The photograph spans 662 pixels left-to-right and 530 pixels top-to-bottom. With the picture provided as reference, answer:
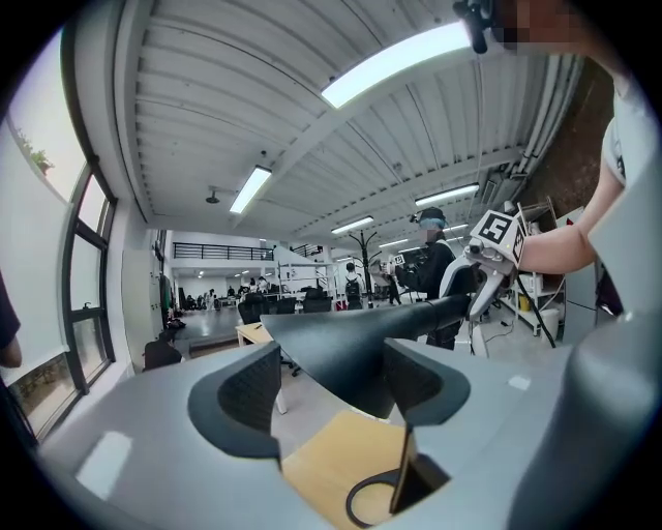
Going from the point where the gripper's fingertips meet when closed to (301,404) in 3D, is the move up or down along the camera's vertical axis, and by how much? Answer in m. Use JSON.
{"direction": "down", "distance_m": 1.412}

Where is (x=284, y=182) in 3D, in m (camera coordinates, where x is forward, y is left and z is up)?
(2.363, 0.753, 1.368)

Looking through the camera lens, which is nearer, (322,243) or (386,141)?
(386,141)

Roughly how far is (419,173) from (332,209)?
1998 millimetres

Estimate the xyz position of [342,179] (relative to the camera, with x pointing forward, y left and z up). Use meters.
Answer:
(2.447, -0.213, 1.449)

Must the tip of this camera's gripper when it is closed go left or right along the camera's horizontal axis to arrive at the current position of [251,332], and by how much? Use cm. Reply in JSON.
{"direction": "left", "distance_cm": 88.6}

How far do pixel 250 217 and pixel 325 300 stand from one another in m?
2.678

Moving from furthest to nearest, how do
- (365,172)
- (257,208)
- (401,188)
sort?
(257,208)
(401,188)
(365,172)

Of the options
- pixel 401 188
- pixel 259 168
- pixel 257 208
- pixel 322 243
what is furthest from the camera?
pixel 322 243

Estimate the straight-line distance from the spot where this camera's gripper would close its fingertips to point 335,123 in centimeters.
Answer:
182.7

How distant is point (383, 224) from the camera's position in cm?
465.6

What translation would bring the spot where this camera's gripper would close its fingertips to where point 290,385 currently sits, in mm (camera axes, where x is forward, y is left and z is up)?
(1532, 512, -1465)

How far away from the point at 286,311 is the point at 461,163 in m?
4.498

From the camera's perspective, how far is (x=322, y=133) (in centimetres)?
134.3

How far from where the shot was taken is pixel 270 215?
347.7 centimetres

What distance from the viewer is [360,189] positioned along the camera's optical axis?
280.6 centimetres

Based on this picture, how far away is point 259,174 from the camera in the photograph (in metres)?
1.576

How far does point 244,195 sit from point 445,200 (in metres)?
4.281

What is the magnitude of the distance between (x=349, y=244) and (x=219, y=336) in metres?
4.287

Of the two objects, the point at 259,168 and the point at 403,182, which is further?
the point at 403,182

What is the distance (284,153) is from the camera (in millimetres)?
1709

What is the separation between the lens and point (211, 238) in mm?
4441

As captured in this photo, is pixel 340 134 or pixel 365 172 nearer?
pixel 340 134

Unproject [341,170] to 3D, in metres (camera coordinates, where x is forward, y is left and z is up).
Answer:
(2.202, -0.179, 1.472)

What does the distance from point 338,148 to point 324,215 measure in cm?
214.7

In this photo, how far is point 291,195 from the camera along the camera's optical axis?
275.6 centimetres

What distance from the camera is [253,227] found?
12.656ft
